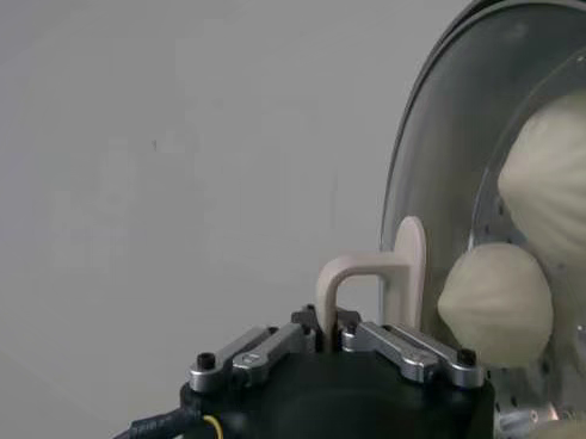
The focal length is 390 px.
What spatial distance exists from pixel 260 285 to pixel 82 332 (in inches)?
9.22

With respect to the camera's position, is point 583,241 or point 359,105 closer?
point 583,241

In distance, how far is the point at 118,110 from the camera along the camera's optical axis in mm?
465

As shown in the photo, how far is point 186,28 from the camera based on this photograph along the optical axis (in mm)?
453

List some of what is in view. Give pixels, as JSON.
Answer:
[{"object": "round clear glass lid", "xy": [443, 155]}]

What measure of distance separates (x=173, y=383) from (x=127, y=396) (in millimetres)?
64

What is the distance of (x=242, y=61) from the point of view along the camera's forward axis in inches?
18.16

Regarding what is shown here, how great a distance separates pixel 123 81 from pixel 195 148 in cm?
11.0

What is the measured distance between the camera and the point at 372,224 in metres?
0.490

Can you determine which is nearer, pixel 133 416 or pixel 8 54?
pixel 8 54

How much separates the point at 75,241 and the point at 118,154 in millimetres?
120

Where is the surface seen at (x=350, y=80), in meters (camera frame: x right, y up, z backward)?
(0.068, 0.165, -0.465)

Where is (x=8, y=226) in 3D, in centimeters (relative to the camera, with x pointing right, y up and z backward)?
(-34.4, -0.8, -47.9)

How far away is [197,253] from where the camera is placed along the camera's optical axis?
49.3cm

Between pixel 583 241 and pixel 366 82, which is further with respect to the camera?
pixel 366 82

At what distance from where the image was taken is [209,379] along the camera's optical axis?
0.150 meters

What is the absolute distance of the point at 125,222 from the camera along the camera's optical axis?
0.485 m

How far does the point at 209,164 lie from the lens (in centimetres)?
48.0
